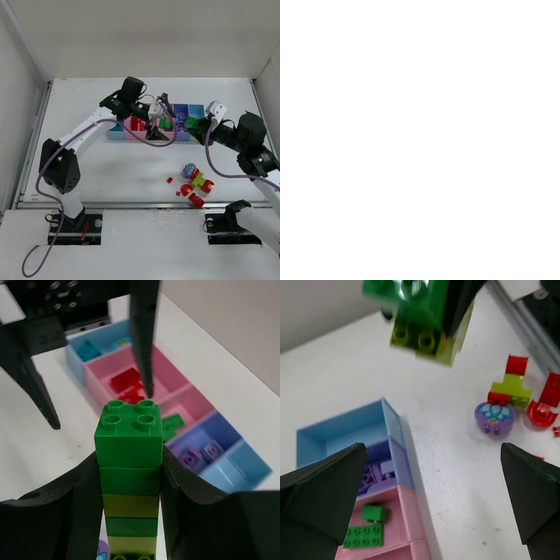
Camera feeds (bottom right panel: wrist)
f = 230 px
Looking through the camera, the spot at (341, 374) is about 54.5 cm away.
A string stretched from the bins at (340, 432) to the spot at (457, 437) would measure 22.2 cm.
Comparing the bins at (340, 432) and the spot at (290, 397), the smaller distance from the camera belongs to the bins at (340, 432).
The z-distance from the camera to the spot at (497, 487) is 34.6 cm.
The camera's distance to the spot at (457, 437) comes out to 39.9 cm.
